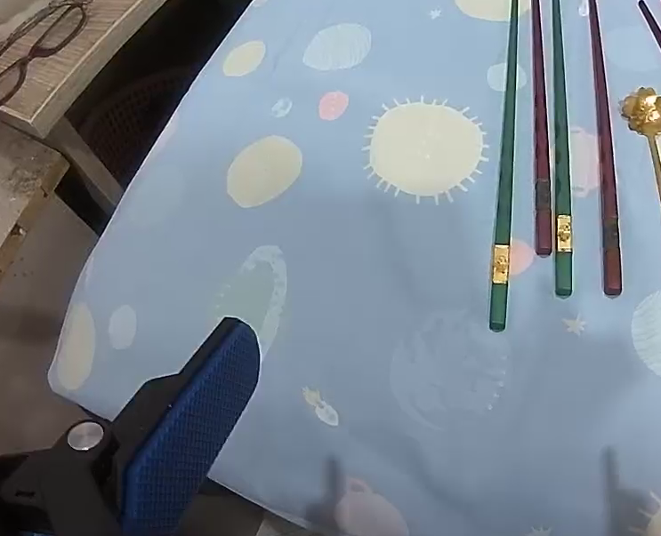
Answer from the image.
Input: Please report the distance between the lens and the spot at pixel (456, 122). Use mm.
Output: 286 millimeters
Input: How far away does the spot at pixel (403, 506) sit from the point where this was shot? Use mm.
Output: 212 millimeters
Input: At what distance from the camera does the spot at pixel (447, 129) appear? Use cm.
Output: 28.5 centimeters
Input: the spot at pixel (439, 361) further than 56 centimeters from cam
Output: No
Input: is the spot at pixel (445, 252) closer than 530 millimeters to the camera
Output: Yes
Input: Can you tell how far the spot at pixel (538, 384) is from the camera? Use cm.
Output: 21.2 centimeters
